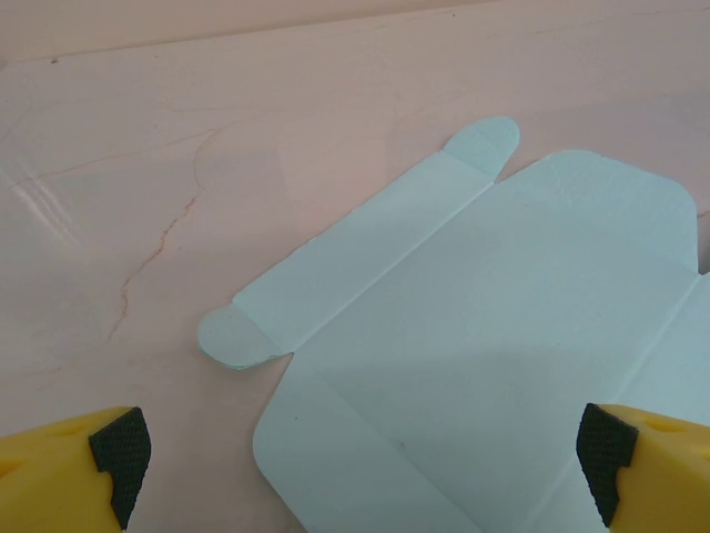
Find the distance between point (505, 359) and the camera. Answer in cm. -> 17.1 cm.
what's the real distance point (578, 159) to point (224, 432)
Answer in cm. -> 22.7 cm.
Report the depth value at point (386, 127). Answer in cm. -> 27.8 cm.
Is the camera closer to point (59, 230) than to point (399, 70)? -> Yes.
